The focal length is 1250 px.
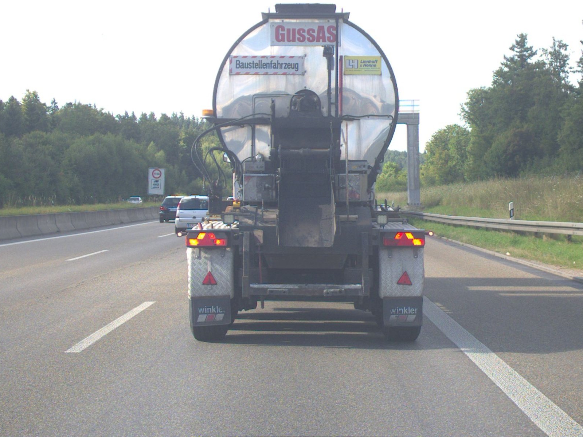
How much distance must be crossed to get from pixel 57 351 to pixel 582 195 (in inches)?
1557

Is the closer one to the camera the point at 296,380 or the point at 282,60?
the point at 296,380

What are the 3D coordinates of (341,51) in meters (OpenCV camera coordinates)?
(0.52, -1.72, 12.94)

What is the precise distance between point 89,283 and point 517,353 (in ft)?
35.7

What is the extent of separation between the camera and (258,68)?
43.3 ft

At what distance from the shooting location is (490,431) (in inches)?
325

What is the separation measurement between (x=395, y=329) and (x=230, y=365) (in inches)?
76.0

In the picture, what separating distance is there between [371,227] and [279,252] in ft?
3.15

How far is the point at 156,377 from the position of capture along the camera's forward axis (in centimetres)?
1060

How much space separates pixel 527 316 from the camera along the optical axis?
53.2 feet

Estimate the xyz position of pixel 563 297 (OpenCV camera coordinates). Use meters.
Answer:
(4.23, 1.22, 19.39)

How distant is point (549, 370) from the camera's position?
11202 millimetres

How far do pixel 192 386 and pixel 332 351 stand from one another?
101 inches

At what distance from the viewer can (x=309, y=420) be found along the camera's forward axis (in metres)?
8.58

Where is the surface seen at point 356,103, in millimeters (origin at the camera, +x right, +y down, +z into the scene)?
(687, -1200, 13172)

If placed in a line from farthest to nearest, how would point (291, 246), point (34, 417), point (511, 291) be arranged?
point (511, 291) > point (291, 246) > point (34, 417)

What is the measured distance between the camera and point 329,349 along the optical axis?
1257 cm

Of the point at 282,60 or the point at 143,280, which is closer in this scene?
the point at 282,60

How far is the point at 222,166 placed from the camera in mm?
12488

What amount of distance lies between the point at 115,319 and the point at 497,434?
8.20 m

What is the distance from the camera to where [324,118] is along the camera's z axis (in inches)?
508

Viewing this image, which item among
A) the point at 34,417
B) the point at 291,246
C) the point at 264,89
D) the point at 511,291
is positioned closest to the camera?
the point at 34,417

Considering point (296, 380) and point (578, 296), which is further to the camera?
point (578, 296)
